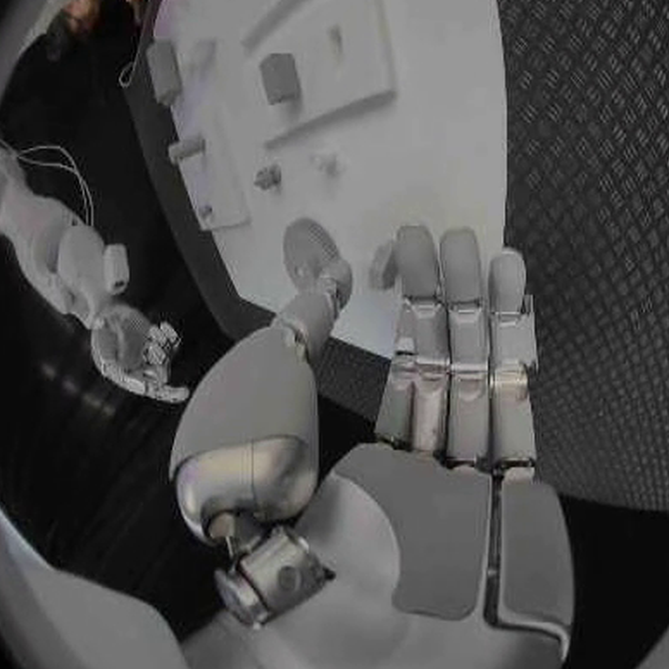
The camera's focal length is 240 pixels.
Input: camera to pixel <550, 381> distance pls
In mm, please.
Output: Around 116 millimetres.
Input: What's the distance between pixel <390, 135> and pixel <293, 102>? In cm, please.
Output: Around 6.5 centimetres.
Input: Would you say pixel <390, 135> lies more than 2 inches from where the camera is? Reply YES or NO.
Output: YES.
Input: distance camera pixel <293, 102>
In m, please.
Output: Around 0.117 metres.
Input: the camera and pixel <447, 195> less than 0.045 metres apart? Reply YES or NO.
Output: NO.
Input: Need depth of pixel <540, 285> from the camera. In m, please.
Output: Around 0.094 metres.
